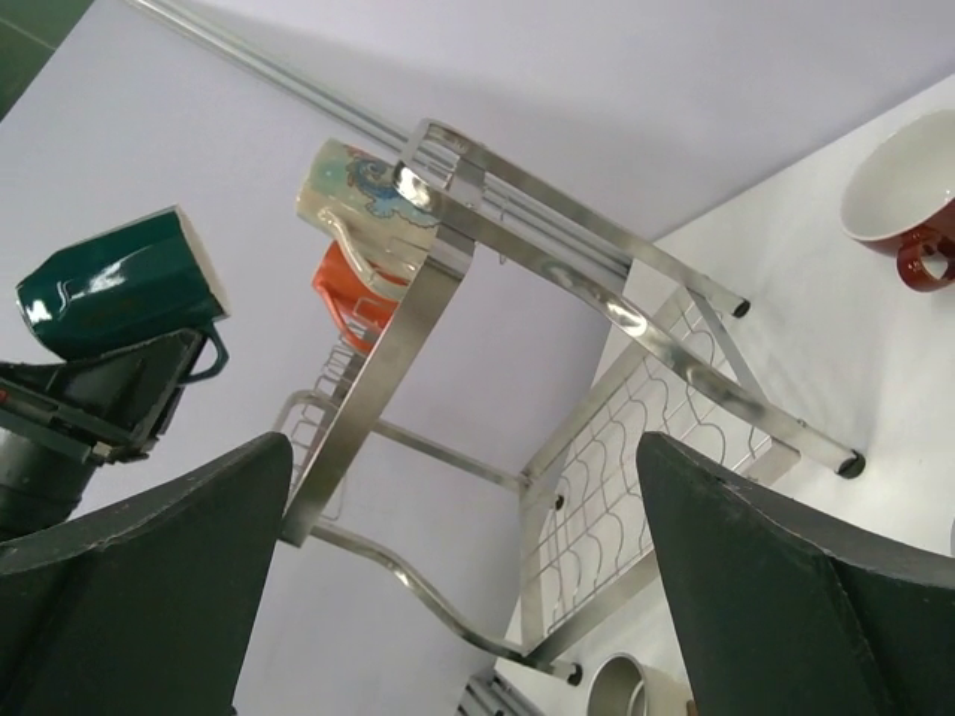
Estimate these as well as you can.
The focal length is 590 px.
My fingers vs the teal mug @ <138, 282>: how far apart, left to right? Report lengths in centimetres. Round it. left by 21 centimetres
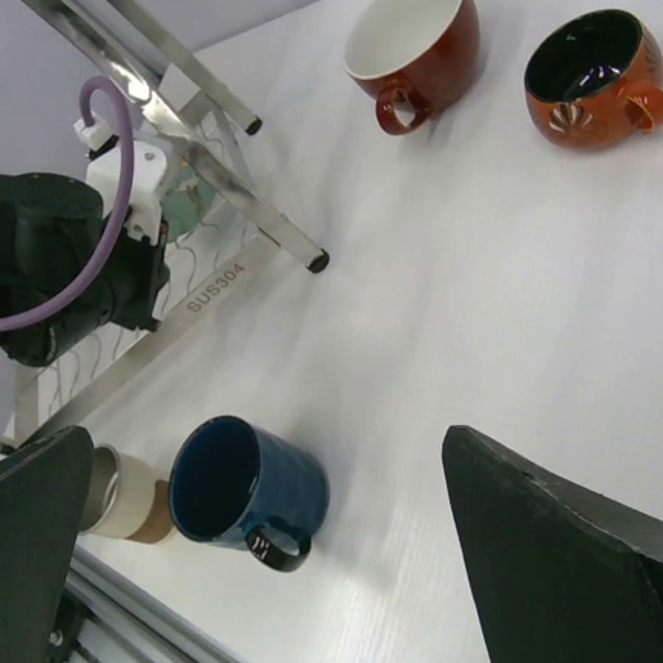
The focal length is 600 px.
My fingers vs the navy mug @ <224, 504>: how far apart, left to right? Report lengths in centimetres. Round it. left by 4 centimetres
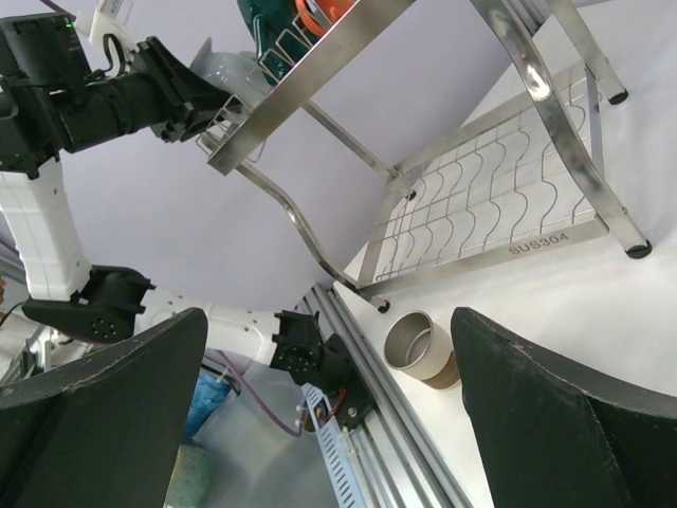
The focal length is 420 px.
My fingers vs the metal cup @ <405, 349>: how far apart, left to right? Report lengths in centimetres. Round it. right by 9 centimetres
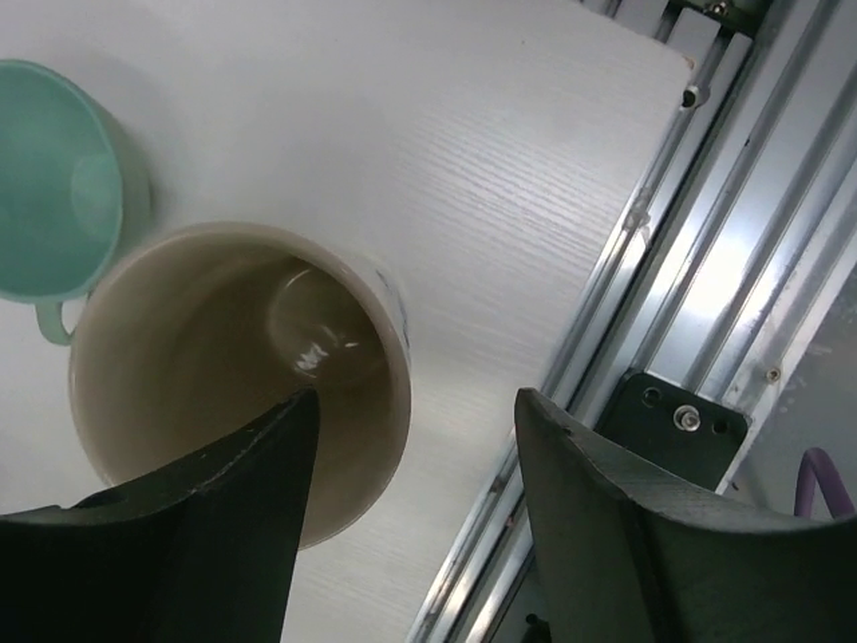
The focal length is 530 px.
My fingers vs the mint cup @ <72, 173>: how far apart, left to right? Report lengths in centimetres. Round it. left by 17 centimetres
